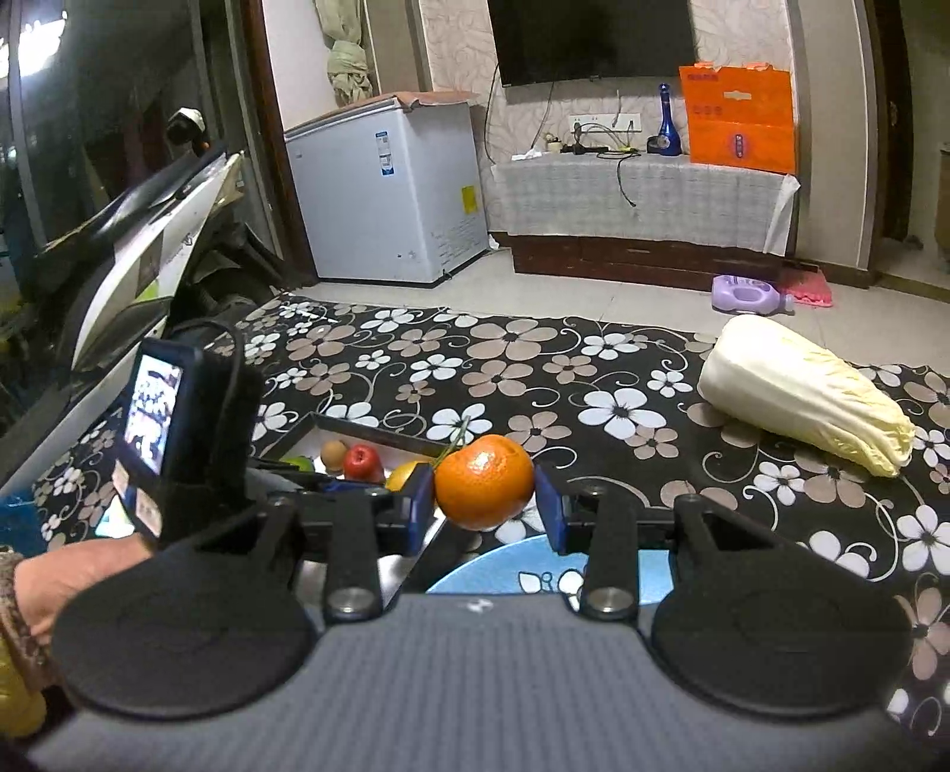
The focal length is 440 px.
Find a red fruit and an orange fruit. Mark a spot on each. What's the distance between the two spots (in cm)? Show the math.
Red fruit: pixel (361, 462), depth ≈ 31.9 cm
Orange fruit: pixel (486, 481), depth ≈ 13.3 cm
Difference across the image ≈ 10.0 cm
Depth difference = 31.9 − 13.3 = 18.6 cm
Distance = √(difference across the image² + depth difference²) = √(10.0² + 18.6²) = 21.1 cm
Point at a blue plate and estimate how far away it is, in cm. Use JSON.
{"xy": [522, 566], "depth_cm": 23.3}
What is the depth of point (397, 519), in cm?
9.2
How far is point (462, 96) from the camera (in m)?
1.839
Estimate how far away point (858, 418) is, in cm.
24.0
